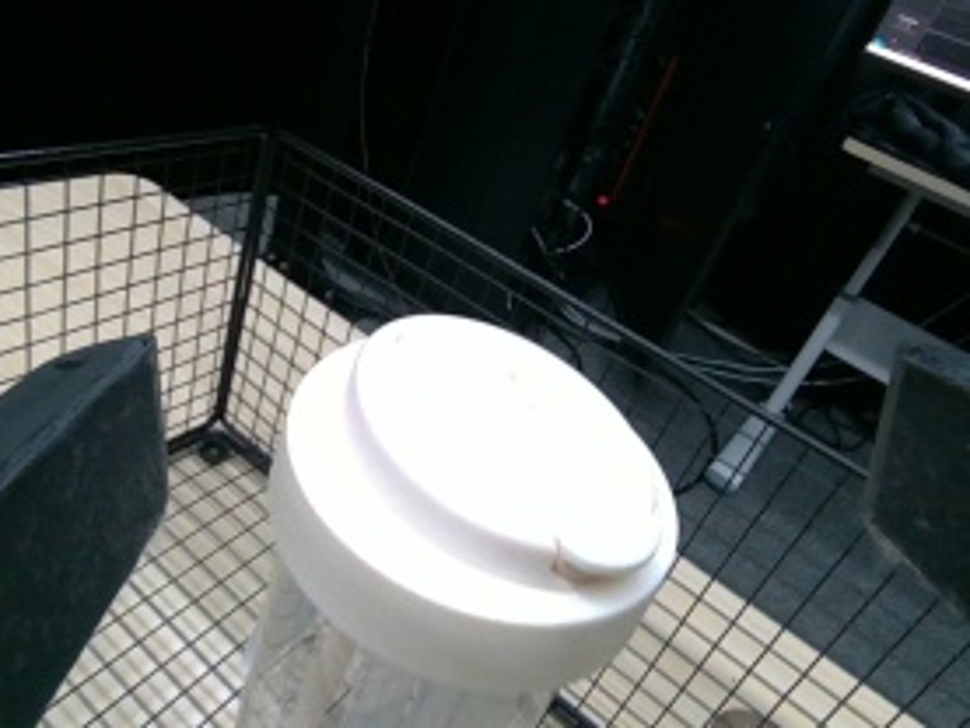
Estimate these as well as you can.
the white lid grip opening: 8 centimeters
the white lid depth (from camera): 14 centimeters
